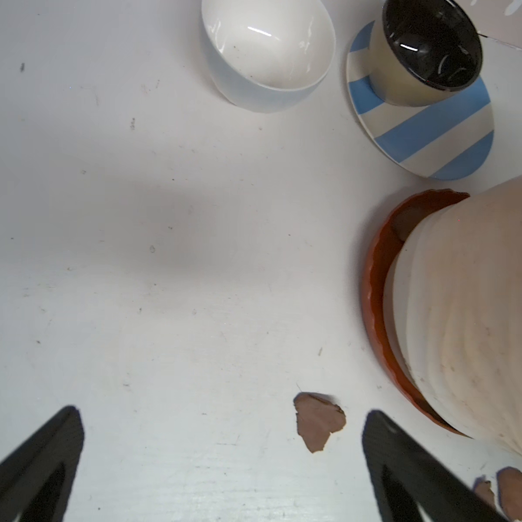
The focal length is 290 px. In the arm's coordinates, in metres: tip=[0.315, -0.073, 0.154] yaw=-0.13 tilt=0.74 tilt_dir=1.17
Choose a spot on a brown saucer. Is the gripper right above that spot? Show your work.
Brown saucer: at (377, 280)
Going straight down, the gripper lands at: (181, 368)
Error right in the image ≈ 0.176 m
Error up in the image ≈ 0.068 m
Image right, in the arm's axes = (cos(yaw), sin(yaw)) = (cos(-0.13), sin(-0.13)) = (0.992, -0.130)
Image up, in the arm's axes = (-sin(yaw), cos(yaw)) = (0.130, 0.992)
Move = error right * image right + error up * image up = 0.176 * (0.992, -0.130) + 0.068 * (0.130, 0.992) = (0.183, 0.045) m
Goal = tip + move = (0.315, -0.073) + (0.183, 0.045) = (0.498, -0.028) m
Distance to move = sqrt(0.183^2 + 0.045^2) = 0.188 m
Lined up (within 0.02 m)? 0.188 >= 0.02, so no
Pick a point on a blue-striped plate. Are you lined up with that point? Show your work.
Blue-striped plate: at (422, 135)
Going straight down, the gripper lands at: (181, 368)
Error right in the image ≈ 0.265 m
Error up in the image ≈ 0.229 m
Image right, in the arm's axes = (cos(yaw), sin(yaw)) = (cos(-0.13), sin(-0.13)) = (0.992, -0.130)
Image up, in the arm's axes = (-sin(yaw), cos(yaw)) = (0.130, 0.992)
Move = error right * image right + error up * image up = 0.265 * (0.992, -0.130) + 0.229 * (0.130, 0.992) = (0.293, 0.193) m
Goal = tip + move = (0.315, -0.073) + (0.293, 0.193) = (0.608, 0.120) m
Distance to move = sqrt(0.293^2 + 0.193^2) = 0.351 m
Lined up (within 0.02 m)? 0.351 >= 0.02, so no
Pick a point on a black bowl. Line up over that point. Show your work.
Black bowl: at (427, 44)
Going straight down, the gripper lands at: (181, 368)
Error right in the image ≈ 0.247 m
Error up in the image ≈ 0.305 m
Image right, in the arm's axes = (cos(yaw), sin(yaw)) = (cos(-0.13), sin(-0.13)) = (0.992, -0.130)
Image up, in the arm's axes = (-sin(yaw), cos(yaw)) = (0.130, 0.992)
Move = error right * image right + error up * image up = 0.247 * (0.992, -0.130) + 0.305 * (0.130, 0.992) = (0.285, 0.270) m
Goal = tip + move = (0.315, -0.073) + (0.285, 0.270) = (0.600, 0.197) m
Distance to move = sqrt(0.285^2 + 0.270^2) = 0.393 m
Lined up to begin with (within 0.02 m)? 0.393 >= 0.02, so no
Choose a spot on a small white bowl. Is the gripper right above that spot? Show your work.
Small white bowl: at (264, 59)
Going straight down, the gripper lands at: (181, 368)
Error right in the image ≈ 0.071 m
Error up in the image ≈ 0.273 m
Image right, in the arm's axes = (cos(yaw), sin(yaw)) = (cos(-0.13), sin(-0.13)) = (0.992, -0.130)
Image up, in the arm's axes = (-sin(yaw), cos(yaw)) = (0.130, 0.992)
Move = error right * image right + error up * image up = 0.071 * (0.992, -0.130) + 0.273 * (0.130, 0.992) = (0.106, 0.262) m
Goal = tip + move = (0.315, -0.073) + (0.106, 0.262) = (0.421, 0.189) m
Distance to move = sqrt(0.106^2 + 0.262^2) = 0.283 m
Lined up (within 0.02 m)? 0.283 >= 0.02, so no
